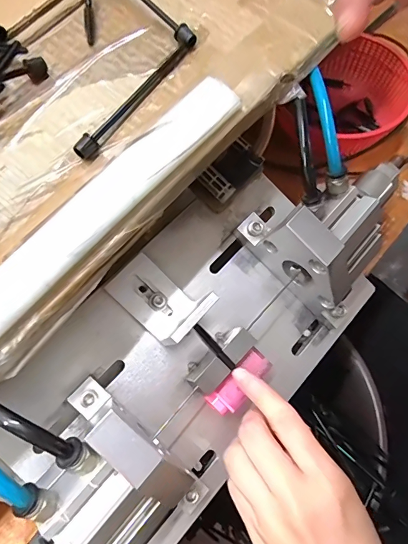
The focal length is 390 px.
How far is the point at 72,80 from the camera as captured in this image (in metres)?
0.249

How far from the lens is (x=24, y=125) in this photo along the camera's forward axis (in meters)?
0.239

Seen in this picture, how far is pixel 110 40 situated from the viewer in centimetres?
25.9

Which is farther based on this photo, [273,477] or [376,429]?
[376,429]

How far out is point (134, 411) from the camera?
0.880ft

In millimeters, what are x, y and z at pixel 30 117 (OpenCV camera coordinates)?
(-106, -94, 241)

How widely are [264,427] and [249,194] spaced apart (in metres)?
0.178

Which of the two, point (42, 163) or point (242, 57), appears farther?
point (242, 57)

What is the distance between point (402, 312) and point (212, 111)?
399 millimetres

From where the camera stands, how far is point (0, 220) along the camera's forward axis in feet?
0.713

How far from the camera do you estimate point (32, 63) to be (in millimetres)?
241

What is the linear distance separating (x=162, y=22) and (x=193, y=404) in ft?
0.854

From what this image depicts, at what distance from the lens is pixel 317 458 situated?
21.3cm

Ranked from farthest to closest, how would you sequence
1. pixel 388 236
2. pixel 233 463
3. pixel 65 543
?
pixel 388 236 → pixel 233 463 → pixel 65 543

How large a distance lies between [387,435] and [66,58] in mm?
486

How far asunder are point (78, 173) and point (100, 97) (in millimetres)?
55

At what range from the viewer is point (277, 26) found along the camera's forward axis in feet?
0.859

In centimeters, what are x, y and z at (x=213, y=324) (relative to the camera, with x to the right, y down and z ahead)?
(0.7, 3.9, 29.4)

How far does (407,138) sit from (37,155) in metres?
0.357

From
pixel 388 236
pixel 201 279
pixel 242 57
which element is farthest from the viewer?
pixel 388 236

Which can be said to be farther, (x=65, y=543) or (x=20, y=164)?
(x=20, y=164)

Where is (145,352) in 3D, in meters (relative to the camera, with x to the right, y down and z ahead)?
(-0.041, 0.057, 0.279)

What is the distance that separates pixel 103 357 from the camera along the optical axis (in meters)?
0.272
